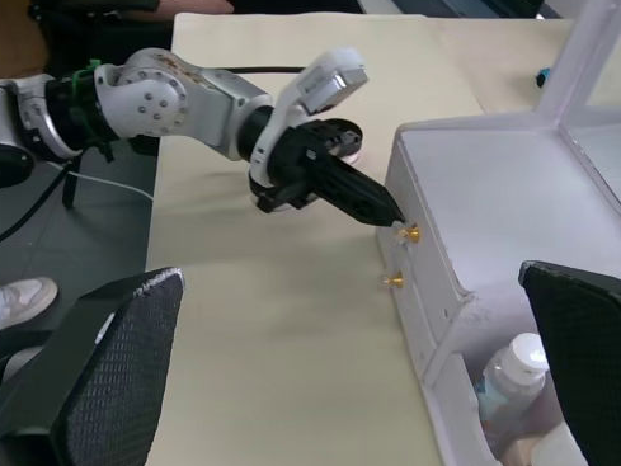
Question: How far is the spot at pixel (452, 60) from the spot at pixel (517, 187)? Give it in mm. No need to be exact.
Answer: 425 mm

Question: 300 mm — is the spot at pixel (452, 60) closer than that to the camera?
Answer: No

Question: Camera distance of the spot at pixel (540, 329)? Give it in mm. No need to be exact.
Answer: 97 mm

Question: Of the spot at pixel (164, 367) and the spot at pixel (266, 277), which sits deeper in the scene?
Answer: The spot at pixel (266, 277)

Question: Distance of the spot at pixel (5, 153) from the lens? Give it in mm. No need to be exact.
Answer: 360 mm

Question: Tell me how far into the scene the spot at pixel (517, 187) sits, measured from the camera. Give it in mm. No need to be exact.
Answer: 346 mm

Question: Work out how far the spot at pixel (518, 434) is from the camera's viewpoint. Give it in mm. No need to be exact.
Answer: 284 mm

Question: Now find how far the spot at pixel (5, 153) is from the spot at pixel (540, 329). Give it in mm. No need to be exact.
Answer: 385 mm

